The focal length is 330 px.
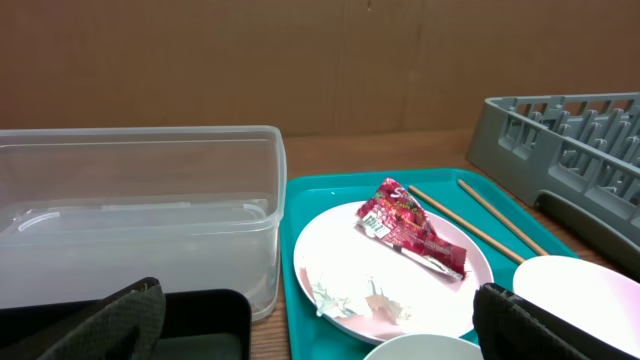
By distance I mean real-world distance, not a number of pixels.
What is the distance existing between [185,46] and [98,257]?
39.3cm

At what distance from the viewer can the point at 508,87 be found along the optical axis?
65.5cm

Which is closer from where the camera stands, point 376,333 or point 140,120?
point 376,333

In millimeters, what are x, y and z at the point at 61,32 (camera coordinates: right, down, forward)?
(-379, -217, 470)

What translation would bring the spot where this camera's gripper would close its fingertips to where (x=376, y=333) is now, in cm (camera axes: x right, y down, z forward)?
(4.4, 8.6, 15.9)

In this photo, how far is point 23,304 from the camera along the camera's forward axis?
0.771ft

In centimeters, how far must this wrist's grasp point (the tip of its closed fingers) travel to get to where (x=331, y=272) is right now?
22.4

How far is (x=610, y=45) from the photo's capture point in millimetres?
654

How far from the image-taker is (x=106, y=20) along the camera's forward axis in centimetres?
47.1

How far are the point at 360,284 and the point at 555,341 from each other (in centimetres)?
24.7

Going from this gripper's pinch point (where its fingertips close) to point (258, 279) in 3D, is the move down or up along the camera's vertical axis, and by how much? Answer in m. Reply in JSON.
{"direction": "down", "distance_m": 0.043}

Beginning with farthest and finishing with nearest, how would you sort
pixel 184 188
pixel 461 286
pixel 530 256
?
1. pixel 184 188
2. pixel 530 256
3. pixel 461 286

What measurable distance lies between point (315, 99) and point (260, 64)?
0.113 meters

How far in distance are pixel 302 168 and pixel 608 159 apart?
375 mm

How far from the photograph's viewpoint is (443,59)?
59.8 cm

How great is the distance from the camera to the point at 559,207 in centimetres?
40.5

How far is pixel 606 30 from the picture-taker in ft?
2.085

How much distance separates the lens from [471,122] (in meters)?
0.679

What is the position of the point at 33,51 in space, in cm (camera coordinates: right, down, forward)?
(-42.6, -19.2, 47.6)

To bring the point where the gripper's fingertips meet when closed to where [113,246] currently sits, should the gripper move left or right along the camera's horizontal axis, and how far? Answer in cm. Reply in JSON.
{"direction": "left", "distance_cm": 14.0}

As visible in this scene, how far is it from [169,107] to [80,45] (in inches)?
5.76

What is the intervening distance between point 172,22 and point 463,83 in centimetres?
52.5

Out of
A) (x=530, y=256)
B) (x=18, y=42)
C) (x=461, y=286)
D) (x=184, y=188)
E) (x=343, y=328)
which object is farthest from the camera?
(x=18, y=42)

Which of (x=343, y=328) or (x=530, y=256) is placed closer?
(x=343, y=328)

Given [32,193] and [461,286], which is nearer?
[461,286]

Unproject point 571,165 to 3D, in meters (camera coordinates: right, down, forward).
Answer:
(0.308, -0.019, 0.395)

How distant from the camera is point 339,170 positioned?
51.1cm
